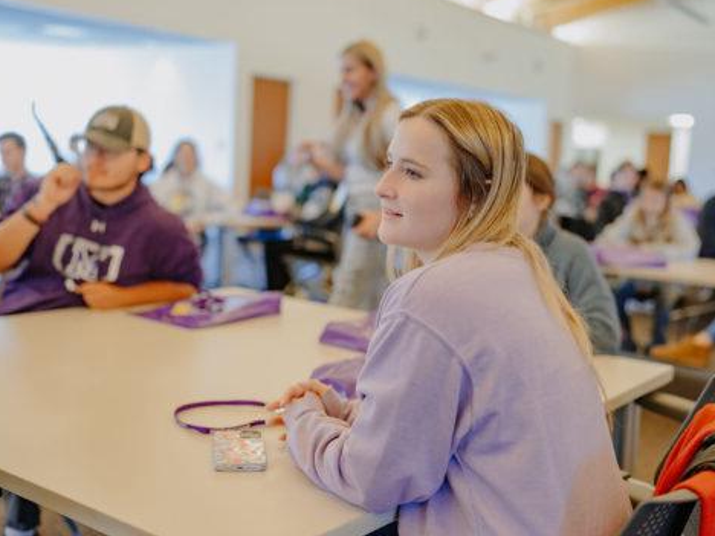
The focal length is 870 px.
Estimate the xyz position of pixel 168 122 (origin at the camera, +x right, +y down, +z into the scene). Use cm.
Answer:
(-208, -160, 966)

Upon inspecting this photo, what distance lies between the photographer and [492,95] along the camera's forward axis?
13.1m

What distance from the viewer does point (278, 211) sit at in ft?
22.9

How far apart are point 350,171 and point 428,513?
7.70ft

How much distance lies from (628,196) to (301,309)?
5930mm

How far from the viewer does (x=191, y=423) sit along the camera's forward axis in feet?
4.90

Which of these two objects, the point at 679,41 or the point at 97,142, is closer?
the point at 97,142

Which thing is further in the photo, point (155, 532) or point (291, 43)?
point (291, 43)

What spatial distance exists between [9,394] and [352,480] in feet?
2.57

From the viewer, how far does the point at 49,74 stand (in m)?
9.80

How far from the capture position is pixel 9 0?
6963 mm

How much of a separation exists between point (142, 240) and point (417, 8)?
9035 mm

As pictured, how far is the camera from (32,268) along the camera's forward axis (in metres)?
2.55

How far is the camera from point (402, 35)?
10.7 m

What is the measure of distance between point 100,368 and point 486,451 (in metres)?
1.00

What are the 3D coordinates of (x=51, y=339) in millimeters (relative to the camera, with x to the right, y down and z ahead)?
(-728, 171, 2077)

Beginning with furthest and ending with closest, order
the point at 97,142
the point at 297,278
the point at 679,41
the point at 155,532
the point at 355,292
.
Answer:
the point at 679,41 → the point at 297,278 → the point at 355,292 → the point at 97,142 → the point at 155,532

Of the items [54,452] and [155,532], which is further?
[54,452]

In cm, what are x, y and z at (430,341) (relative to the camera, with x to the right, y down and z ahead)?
(9, 9, 111)

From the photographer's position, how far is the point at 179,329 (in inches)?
88.8

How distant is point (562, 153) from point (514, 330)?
46.2ft

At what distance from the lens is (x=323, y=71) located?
9861 millimetres

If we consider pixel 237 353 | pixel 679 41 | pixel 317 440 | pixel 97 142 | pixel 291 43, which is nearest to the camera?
pixel 317 440
